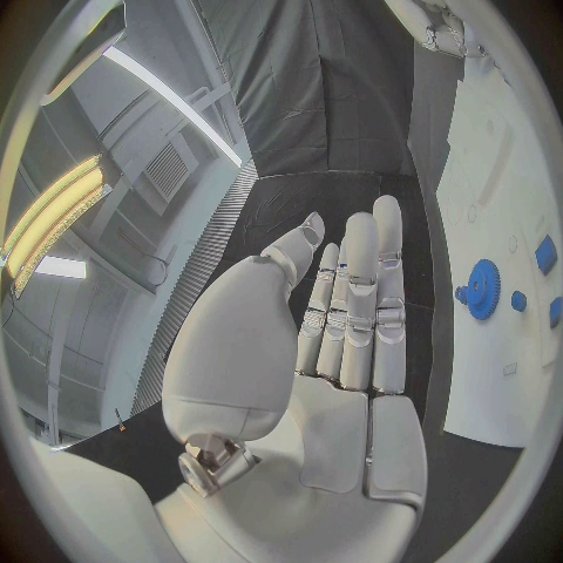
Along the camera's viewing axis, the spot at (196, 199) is 171.7 centimeters out.
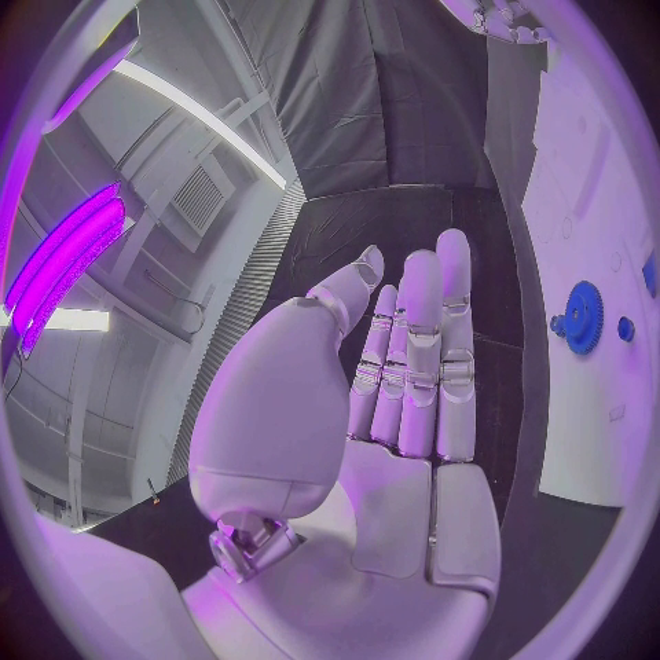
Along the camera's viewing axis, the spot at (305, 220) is 126.6 centimeters out.
